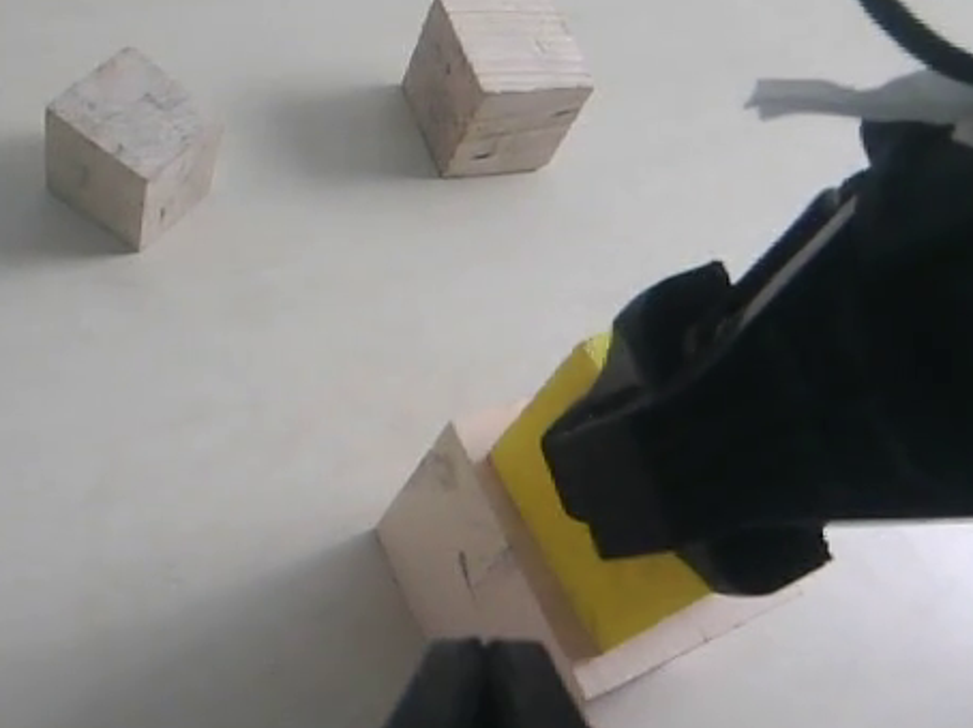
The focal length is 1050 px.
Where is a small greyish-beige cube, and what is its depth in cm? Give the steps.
Pixel: (131, 148)
Edge pixels: (72, 205), (185, 91)
Span in the image = √((185 - 72)² + (205 - 91)²) = 161 px
True span ≈ 5.4 cm
Distance from the camera = focal length · true span / span in the image = 1050 · 5.4 / 161 = 35.2 cm
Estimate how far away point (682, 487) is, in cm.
19.8
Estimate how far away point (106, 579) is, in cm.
30.9
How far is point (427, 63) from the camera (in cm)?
41.4
